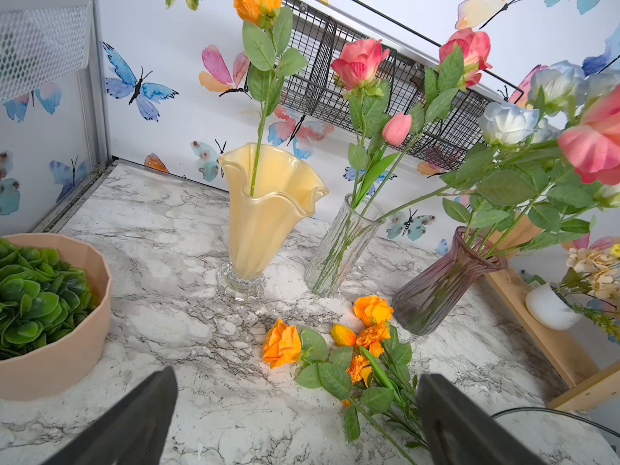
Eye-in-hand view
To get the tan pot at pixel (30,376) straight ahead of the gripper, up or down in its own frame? down
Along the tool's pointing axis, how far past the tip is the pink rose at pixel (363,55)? about 14.7 in
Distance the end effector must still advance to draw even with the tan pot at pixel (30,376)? about 3.7 in
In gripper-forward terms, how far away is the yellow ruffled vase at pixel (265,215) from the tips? about 9.4 in
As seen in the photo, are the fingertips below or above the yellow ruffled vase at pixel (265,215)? below
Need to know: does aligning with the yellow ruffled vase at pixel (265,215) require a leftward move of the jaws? yes
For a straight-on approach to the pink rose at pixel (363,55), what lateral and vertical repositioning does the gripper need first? right 3.8 in, then up 5.4 in
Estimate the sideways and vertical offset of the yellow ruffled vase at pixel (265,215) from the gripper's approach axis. left 1.5 in, then down 1.4 in
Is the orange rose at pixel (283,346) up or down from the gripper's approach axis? down
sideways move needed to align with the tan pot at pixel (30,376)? left 9.4 in
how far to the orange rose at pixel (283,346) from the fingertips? about 11.8 in
